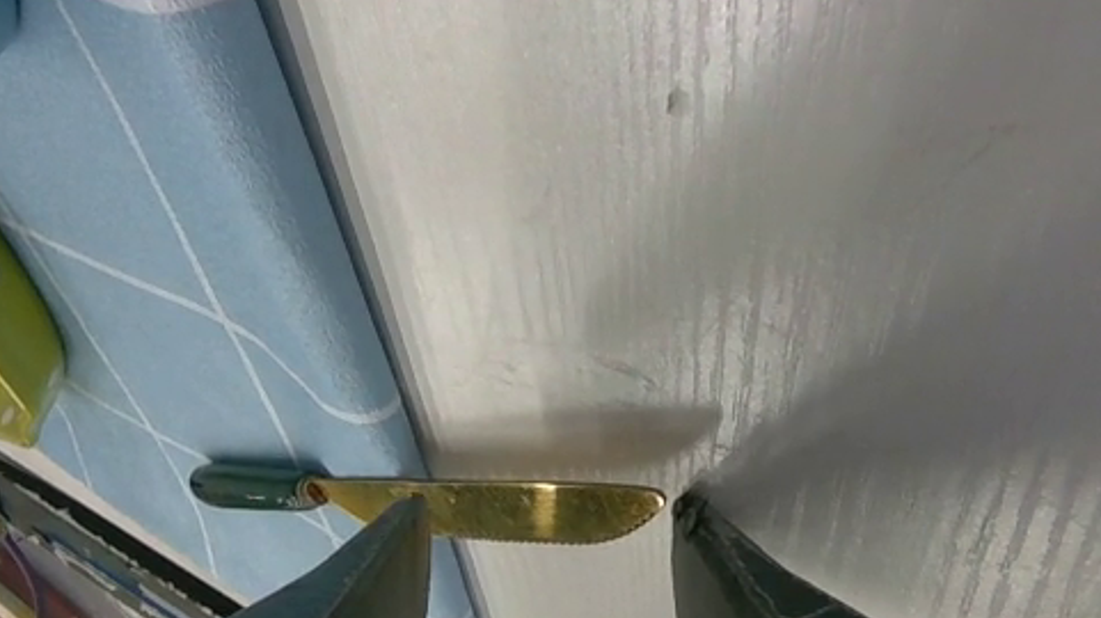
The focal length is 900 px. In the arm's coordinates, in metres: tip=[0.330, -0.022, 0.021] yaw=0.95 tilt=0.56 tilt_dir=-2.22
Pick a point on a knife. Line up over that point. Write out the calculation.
Knife: at (577, 513)
Spot straight below the gripper: (578, 471)
Offset right in the picture ≈ 0.001 m
Offset up in the picture ≈ -0.009 m
Picture right, in the arm's axes = (cos(yaw), sin(yaw)) = (cos(0.95), sin(0.95)) = (0.582, 0.813)
Picture up, in the arm's axes = (-sin(yaw), cos(yaw)) = (-0.813, 0.582)
Move = offset right × picture right + offset up × picture up = 0.001 × (0.582, 0.813) + (-0.009) × (-0.813, 0.582) = (0.008, -0.004) m
Goal = tip + move = (0.330, -0.022) + (0.008, -0.004) = (0.338, -0.026) m
Length of the move = √(0.008² + (-0.004)²) = 0.009 m
Lined up before the move (within 0.02 m)? 0.009 < 0.02, so yes
